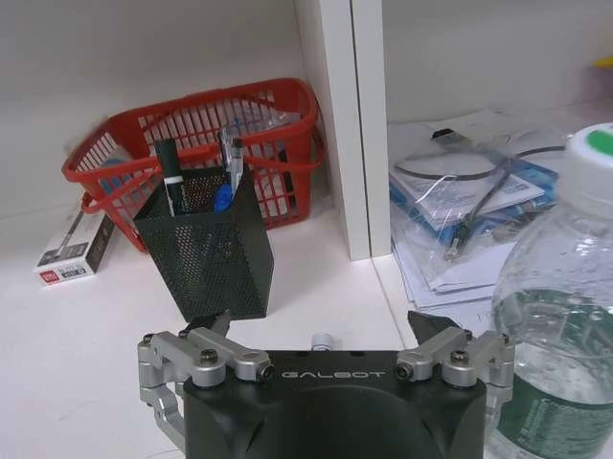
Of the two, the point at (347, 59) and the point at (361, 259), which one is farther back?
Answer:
the point at (361, 259)
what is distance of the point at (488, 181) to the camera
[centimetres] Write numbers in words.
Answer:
thirty-three centimetres
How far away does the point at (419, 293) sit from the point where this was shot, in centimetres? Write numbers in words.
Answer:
thirty centimetres
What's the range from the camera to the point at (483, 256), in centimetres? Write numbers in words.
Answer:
thirty-one centimetres
